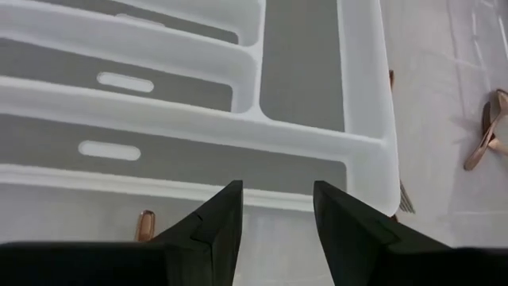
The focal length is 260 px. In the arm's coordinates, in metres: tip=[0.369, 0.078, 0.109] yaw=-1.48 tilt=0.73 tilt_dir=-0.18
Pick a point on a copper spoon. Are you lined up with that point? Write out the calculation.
Copper spoon: at (473, 160)
Where the gripper would land if it went straight down: (236, 211)
Offset right in the image ≈ 0.293 m
Offset up in the image ≈ 0.069 m
Image right, in the arm's axes = (cos(yaw), sin(yaw)) = (cos(-1.48), sin(-1.48)) = (0.091, -0.996)
Image up, in the arm's axes = (-sin(yaw), cos(yaw)) = (0.996, 0.091)
Move = offset right × image right + offset up × image up = 0.293 × (0.091, -0.996) + 0.069 × (0.996, 0.091) = (0.095, -0.286) m
Goal = tip + move = (0.369, 0.078) + (0.095, -0.286) = (0.464, -0.208) m
Distance to move = √(0.095² + (-0.286)²) = 0.301 m
Lined up (within 0.02 m)? 0.301 ≥ 0.02, so no
